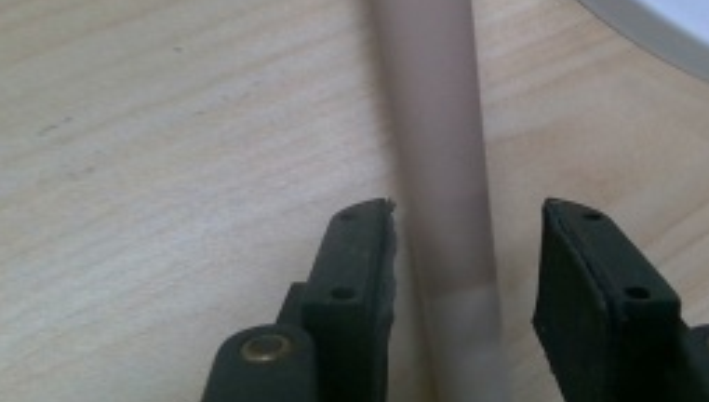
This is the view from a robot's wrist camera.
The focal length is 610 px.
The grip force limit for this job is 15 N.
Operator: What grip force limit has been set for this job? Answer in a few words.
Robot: 15 N
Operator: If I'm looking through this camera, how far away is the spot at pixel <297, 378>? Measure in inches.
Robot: 2.6 in
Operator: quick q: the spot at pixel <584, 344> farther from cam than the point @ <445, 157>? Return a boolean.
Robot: false
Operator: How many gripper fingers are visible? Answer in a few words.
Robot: Two fingers
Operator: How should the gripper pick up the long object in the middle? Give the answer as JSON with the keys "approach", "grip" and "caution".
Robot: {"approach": "keep one finger on each side of the object", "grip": "close gently across its narrow width", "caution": "lift slowly and avoid bumping the white item nearby"}
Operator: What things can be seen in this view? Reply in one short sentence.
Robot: A long greyish-pink rod-like object and the edge of something white lie on a light wood-grain surface, with dark gripper fingers in front.
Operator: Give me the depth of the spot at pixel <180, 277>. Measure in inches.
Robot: 4.9 in
